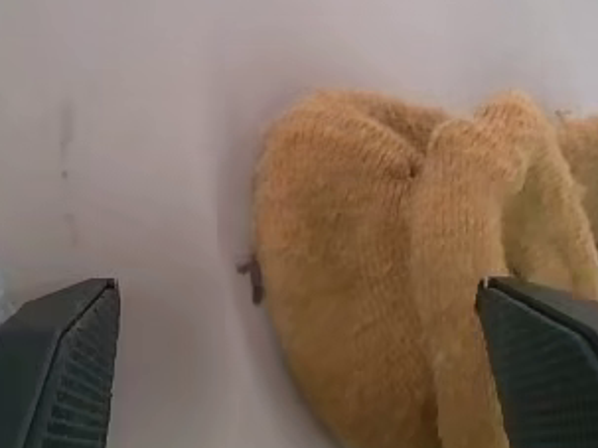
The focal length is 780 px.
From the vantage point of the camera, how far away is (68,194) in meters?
0.100

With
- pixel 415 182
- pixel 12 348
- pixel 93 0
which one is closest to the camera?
pixel 12 348

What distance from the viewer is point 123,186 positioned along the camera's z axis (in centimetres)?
10.8

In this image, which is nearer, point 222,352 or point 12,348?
point 12,348

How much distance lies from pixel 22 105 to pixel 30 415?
47 millimetres

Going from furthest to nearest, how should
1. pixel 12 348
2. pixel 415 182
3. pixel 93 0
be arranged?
1. pixel 415 182
2. pixel 93 0
3. pixel 12 348

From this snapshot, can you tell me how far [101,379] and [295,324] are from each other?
0.040m

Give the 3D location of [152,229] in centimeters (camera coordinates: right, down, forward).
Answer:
(-2.1, 0.1, 11.0)

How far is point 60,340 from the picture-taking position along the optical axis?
7.9cm

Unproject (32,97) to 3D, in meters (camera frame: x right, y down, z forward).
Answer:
(-0.035, -0.017, 0.100)

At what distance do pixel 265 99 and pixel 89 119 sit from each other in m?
0.034

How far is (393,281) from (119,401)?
0.175 feet

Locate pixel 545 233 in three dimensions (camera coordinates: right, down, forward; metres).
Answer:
(0.047, 0.002, 0.153)

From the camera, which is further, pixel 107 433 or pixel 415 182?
pixel 415 182

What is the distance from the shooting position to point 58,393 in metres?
0.071

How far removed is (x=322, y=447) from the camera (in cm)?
12.1

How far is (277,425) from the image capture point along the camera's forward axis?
0.117 metres

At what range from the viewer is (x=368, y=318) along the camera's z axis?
0.130 meters

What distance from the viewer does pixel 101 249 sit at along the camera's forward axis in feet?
0.336

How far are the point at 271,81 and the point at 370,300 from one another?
1.59 inches

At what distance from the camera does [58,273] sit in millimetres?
95

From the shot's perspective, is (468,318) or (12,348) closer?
(12,348)
